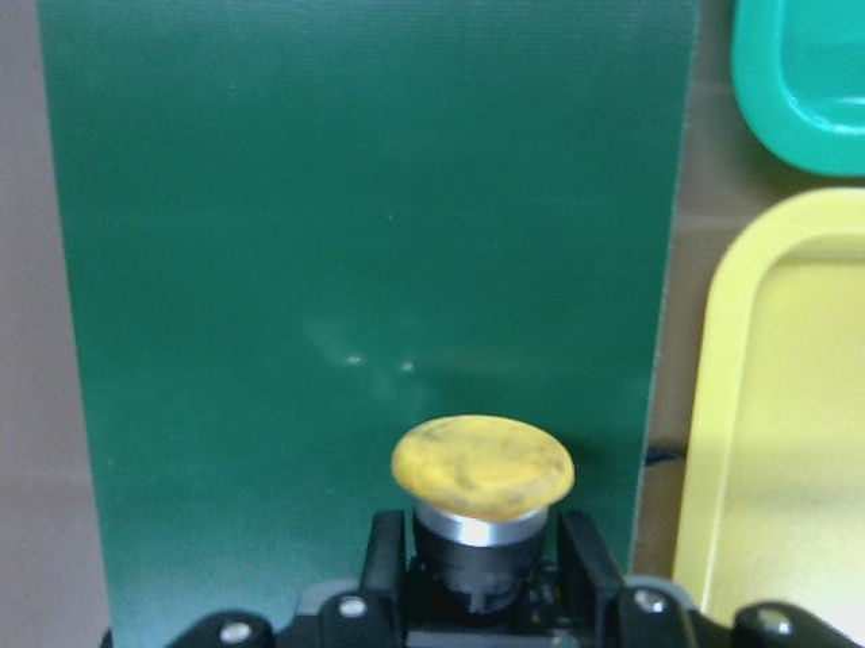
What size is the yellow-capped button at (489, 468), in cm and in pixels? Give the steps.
Physical size ≈ 4.0 cm
Endpoints: (393, 452), (572, 482)
Apparent size = √((572 - 393)² + (482 - 452)²) = 181 px
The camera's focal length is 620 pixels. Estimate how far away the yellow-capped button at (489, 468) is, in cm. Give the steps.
Distance = focal length · physical size / apparent size = 620 · 4.0 / 181 = 13.7 cm
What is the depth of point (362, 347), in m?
0.16
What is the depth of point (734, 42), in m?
0.18
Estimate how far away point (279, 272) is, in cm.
15.5
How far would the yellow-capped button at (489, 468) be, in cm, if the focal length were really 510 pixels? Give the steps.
Distance = focal length · physical size / apparent size = 510 · 4.0 / 181 = 11.3 cm
